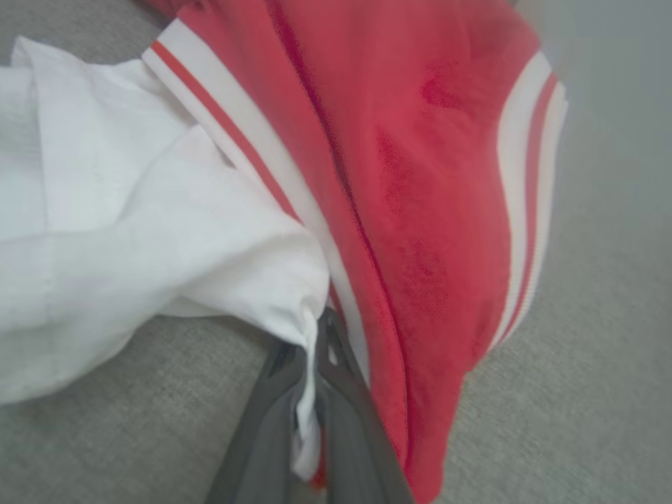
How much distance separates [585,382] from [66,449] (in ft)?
0.537

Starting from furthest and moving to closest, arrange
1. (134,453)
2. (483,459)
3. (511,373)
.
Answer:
(511,373)
(483,459)
(134,453)

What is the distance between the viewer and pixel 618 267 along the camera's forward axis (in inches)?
7.18

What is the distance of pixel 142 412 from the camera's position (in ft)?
0.282

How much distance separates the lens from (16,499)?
2.76 inches

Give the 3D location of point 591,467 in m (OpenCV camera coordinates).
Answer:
(0.081, 0.069, 0.115)

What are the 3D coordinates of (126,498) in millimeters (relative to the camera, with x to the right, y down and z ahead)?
(-49, 57, 76)

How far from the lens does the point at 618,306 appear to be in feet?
0.540

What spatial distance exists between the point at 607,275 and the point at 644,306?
0.069ft

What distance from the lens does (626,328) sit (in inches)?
6.23

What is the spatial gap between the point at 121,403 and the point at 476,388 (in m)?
0.104

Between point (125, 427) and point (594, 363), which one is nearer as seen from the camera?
point (125, 427)

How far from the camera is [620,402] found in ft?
0.439

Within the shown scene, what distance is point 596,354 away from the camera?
0.470ft

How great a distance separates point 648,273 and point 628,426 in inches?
3.68

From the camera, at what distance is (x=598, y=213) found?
0.670 feet

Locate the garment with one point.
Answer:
[424,176]
